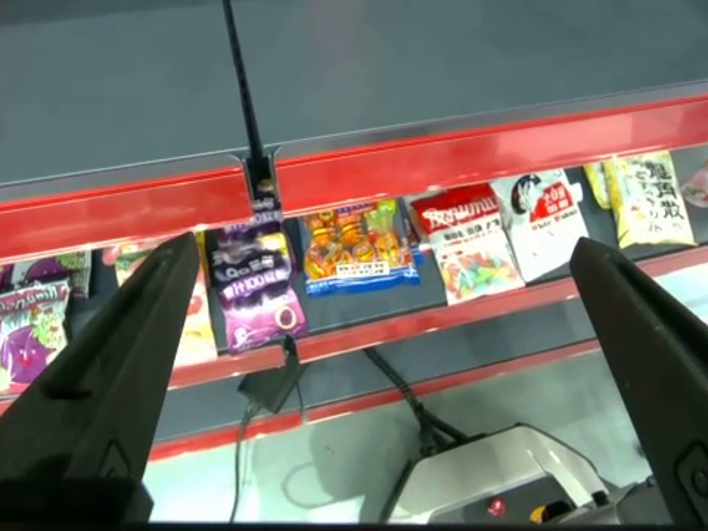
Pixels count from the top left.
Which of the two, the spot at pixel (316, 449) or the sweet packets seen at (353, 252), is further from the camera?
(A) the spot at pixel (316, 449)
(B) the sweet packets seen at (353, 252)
A
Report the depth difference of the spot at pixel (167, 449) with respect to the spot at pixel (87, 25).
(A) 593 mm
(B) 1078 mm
A
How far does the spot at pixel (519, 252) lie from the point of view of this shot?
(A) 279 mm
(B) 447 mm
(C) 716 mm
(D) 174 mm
C
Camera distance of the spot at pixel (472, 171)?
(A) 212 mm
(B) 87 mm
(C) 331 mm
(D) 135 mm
C
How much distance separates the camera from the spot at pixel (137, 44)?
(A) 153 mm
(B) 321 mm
B
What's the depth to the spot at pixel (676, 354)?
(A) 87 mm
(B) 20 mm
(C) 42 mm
A
